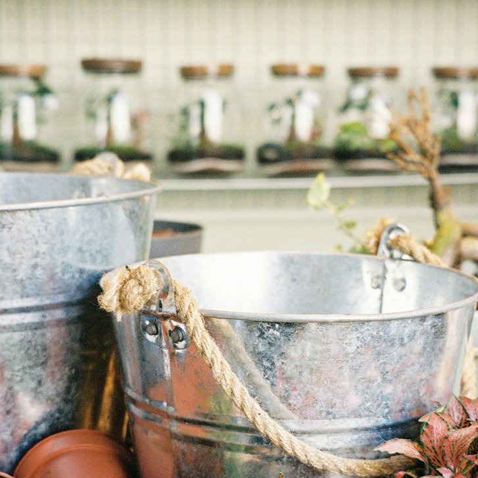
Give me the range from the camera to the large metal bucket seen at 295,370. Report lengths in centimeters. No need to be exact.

Approximately 88 cm

